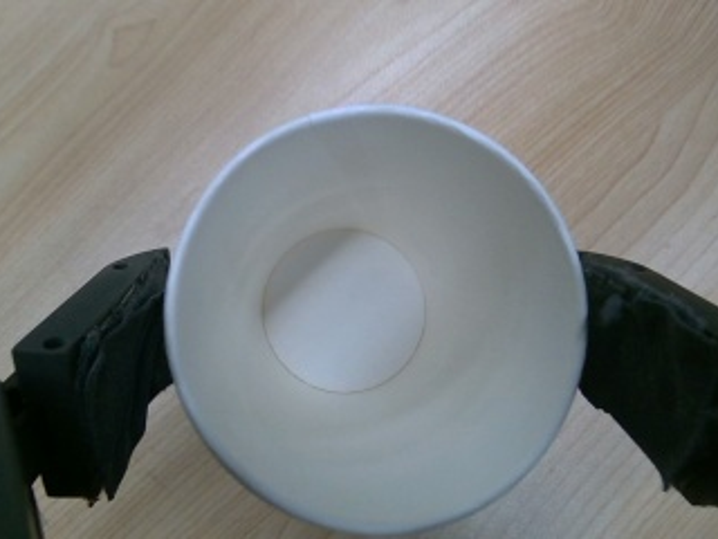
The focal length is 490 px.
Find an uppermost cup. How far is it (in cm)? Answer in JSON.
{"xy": [375, 308], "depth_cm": 15.5}
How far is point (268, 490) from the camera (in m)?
0.070
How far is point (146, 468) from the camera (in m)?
0.156
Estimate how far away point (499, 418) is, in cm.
8.2
